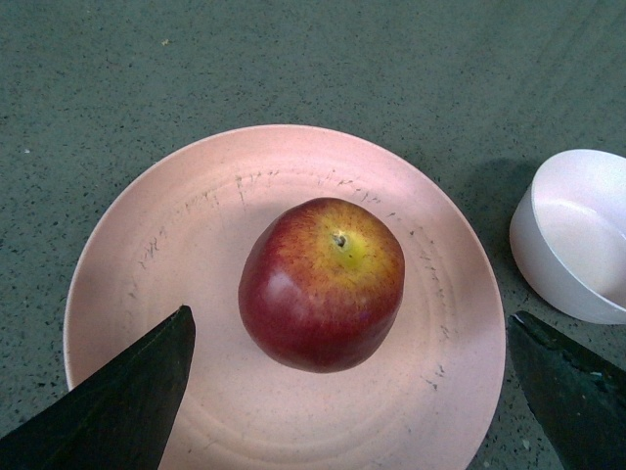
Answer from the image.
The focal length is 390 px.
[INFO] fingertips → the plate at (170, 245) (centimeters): 16
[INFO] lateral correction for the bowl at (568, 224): right
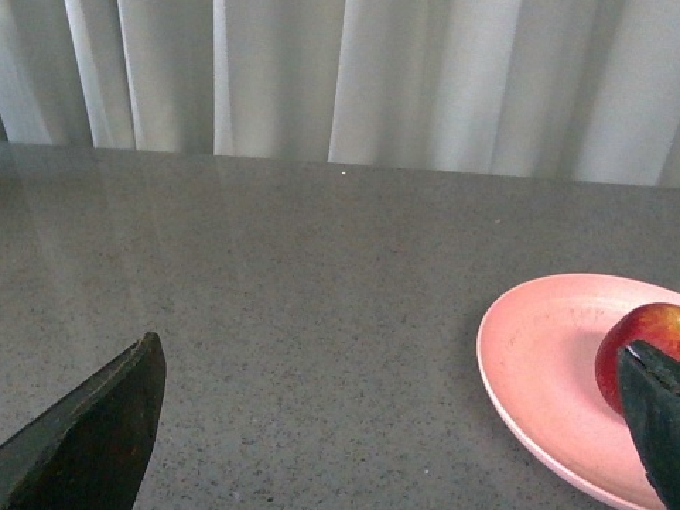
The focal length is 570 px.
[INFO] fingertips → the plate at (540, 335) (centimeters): 40
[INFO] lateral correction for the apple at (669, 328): right
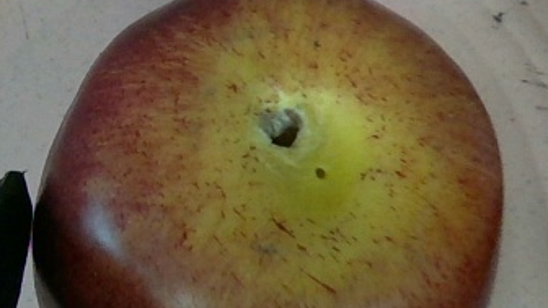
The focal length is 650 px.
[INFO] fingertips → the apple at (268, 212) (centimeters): 2
